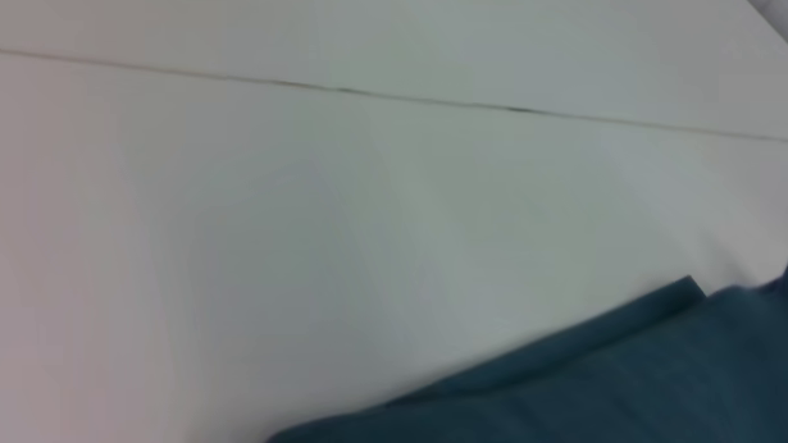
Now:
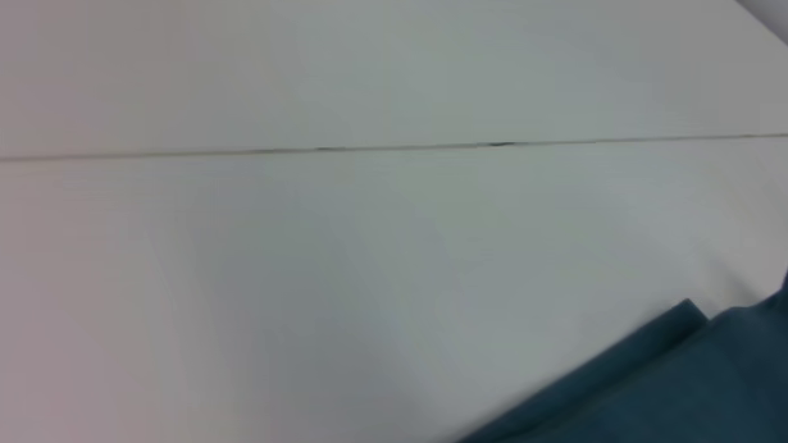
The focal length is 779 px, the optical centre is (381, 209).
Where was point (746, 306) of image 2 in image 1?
[747, 287]
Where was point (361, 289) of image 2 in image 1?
[374, 226]
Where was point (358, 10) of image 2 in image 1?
out of view
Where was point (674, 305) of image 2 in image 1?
[675, 280]
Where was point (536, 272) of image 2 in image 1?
[543, 231]
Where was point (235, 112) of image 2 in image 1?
[260, 43]
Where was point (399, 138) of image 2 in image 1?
[418, 90]
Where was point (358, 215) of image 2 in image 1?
[374, 156]
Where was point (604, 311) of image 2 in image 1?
[606, 276]
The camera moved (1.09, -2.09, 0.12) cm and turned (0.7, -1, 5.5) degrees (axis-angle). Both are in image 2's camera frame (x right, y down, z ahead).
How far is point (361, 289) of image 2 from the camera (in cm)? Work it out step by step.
Same point in image 1: (374, 226)
Lens distortion: small
Without the rotation = (374, 226) rotated by (-0.7, 1, -5.5) degrees = (390, 235)
Shift in y = 235 - 289 = -54 px
Pixels from centre = 235 - 209 = 26 px
Depth = (focal length * move down - pixels from centre * move ahead) / shift = (779 * (-2.09) - 26 * 0.12) / (-54) = (-1628.11 - 3.12) / (-54) = -1631.23 / (-54) = 30.2 cm
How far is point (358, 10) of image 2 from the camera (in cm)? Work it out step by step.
Same point in image 1: out of view, so can't triangulate
Depth ≈ 45.9 cm
